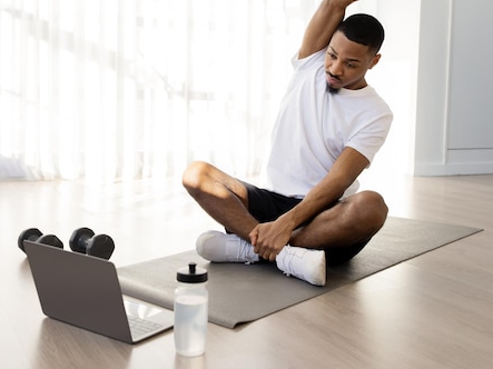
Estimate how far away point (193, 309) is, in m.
1.39
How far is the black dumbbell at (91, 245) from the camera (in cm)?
202.3
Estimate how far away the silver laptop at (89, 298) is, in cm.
149.5
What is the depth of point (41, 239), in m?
2.15
